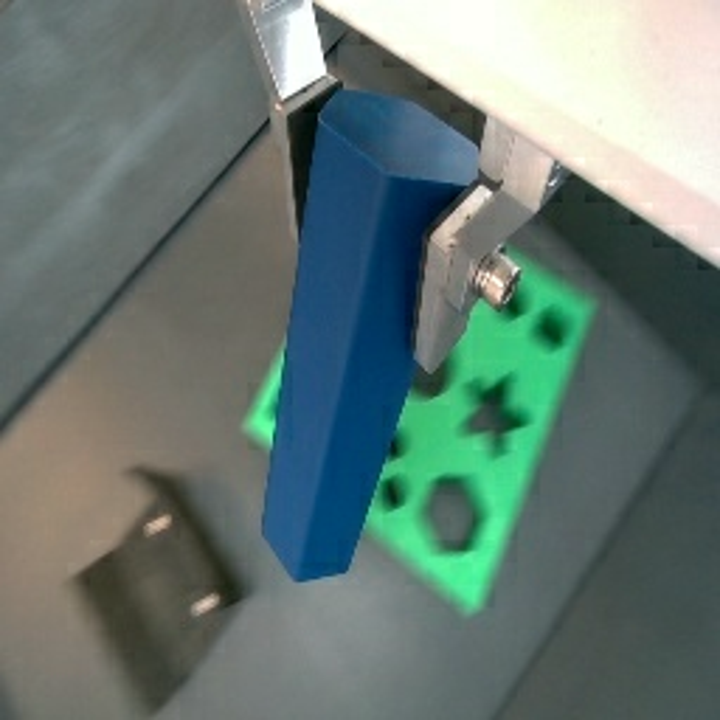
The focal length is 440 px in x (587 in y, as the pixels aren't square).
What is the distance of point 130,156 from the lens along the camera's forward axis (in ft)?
1.531

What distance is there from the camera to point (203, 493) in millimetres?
439

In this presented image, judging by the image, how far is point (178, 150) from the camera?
0.485 meters

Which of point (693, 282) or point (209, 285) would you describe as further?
point (209, 285)

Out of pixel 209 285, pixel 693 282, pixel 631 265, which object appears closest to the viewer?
pixel 693 282

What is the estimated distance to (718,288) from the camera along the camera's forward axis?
366 mm

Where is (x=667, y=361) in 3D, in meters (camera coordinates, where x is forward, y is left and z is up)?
(0.425, -0.309, -0.001)

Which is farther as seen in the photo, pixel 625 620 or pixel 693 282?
pixel 693 282

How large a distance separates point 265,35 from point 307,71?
16 millimetres

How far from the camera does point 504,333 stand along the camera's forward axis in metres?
0.395

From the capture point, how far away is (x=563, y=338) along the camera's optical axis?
0.394 metres

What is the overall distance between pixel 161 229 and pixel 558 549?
1.573 ft

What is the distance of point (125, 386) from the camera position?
0.470 meters

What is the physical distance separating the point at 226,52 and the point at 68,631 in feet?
1.574

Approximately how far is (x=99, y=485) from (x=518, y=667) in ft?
1.397

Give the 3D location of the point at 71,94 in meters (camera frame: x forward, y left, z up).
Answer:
(0.436, 0.281, 0.200)

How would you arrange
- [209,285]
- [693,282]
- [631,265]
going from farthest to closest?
1. [209,285]
2. [631,265]
3. [693,282]

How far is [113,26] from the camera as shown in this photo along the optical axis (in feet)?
1.443

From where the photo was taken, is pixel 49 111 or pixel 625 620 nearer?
pixel 625 620

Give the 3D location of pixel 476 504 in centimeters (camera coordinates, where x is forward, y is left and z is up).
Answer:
(41.1, -11.7, -10.2)

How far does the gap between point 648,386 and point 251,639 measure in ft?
1.377

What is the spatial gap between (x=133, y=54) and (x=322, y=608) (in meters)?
0.459

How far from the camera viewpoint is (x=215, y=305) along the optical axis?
481 millimetres
